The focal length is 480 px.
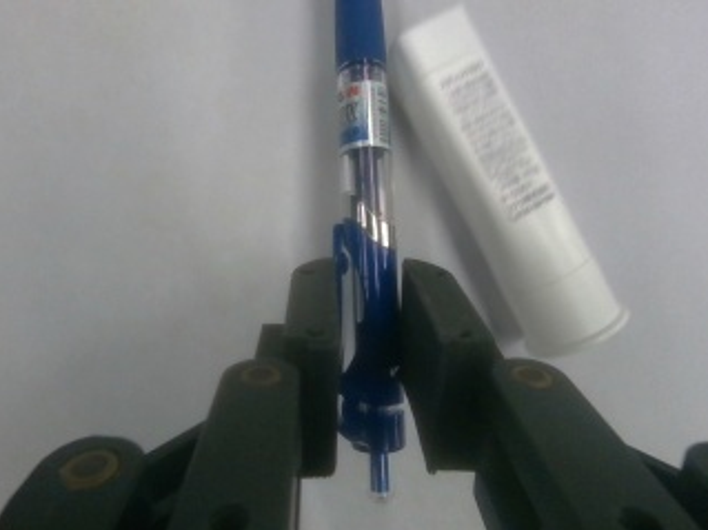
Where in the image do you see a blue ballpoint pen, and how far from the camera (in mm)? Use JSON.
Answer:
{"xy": [365, 200], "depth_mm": 91}

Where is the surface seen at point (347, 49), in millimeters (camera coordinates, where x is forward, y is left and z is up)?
(96, 1, 43)

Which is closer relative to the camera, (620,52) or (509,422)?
(509,422)

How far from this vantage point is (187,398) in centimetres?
12.5

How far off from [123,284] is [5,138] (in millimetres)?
46

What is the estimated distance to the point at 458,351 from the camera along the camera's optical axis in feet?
0.23

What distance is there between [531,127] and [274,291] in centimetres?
8.8

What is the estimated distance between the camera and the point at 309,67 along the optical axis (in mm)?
130

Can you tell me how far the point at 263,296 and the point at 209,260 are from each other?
1.7 cm

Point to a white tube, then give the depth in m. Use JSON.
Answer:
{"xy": [507, 189], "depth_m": 0.118}

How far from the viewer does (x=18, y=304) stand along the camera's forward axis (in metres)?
0.12

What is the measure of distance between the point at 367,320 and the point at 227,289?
0.05m

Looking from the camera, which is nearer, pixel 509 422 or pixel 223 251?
pixel 509 422

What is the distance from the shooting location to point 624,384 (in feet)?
0.50

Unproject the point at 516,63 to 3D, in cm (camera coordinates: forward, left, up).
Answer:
(14.2, -4.6, 5.8)

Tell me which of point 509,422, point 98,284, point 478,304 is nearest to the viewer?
point 509,422

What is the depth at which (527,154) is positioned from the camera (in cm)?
11.9

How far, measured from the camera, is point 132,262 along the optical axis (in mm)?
122

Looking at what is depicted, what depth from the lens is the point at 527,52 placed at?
143 millimetres
